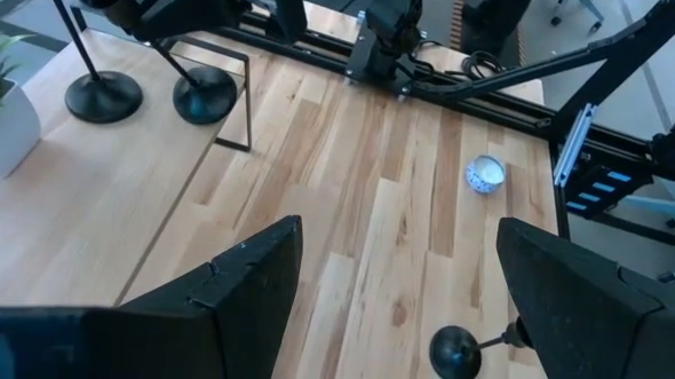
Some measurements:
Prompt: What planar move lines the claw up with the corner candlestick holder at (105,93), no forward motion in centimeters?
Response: Left by 28.3 centimetres, then up by 0.7 centimetres

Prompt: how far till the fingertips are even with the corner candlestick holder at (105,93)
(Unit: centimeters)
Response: 28.8 centimetres

